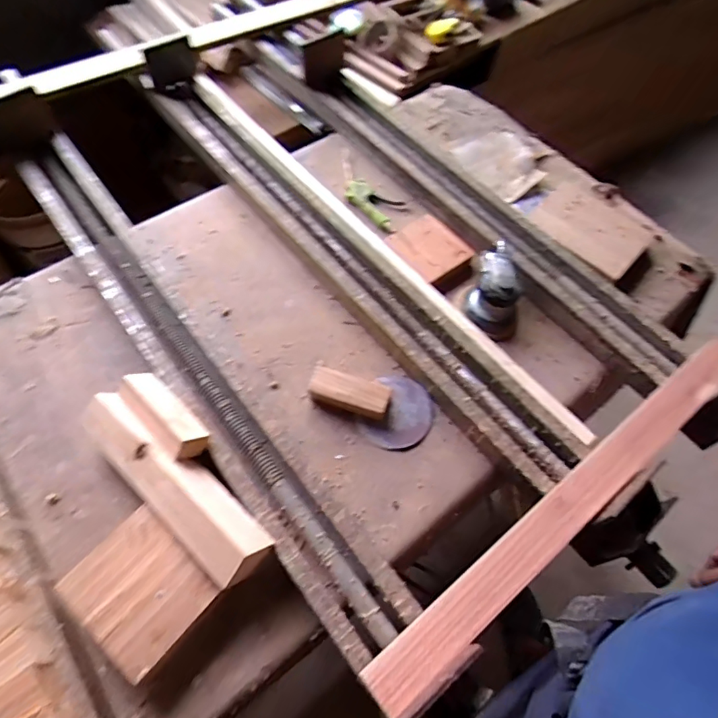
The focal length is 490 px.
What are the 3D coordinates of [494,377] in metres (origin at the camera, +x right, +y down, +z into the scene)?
(0.212, 0.028, 0.768)

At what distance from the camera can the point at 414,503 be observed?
0.711 metres

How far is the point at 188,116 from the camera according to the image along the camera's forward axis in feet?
3.575

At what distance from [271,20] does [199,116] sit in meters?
0.576

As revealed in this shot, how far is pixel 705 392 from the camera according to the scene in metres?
0.718

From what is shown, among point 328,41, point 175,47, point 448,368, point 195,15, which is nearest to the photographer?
point 448,368

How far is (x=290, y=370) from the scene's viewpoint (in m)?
0.804

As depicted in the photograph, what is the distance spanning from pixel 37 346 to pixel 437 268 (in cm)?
70.3

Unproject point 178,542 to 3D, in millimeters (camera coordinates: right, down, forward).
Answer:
(-225, 229, 615)

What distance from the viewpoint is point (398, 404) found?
767 millimetres

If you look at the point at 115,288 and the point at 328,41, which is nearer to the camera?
the point at 115,288

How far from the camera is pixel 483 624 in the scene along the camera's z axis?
555mm

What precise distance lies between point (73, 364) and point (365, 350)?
0.475m

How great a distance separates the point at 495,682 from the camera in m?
1.316

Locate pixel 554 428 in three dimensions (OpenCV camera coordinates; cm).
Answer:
(29.3, 10.4, 73.7)

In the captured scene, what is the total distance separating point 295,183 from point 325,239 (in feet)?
0.521

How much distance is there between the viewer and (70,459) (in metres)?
0.717

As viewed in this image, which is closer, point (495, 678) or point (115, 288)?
point (115, 288)

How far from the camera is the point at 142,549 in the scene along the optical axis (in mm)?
613

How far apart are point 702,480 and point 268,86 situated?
6.094ft

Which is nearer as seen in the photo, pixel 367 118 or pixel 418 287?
pixel 418 287

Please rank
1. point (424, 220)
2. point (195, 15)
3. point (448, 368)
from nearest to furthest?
point (448, 368), point (424, 220), point (195, 15)

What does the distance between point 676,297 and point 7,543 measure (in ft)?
3.774
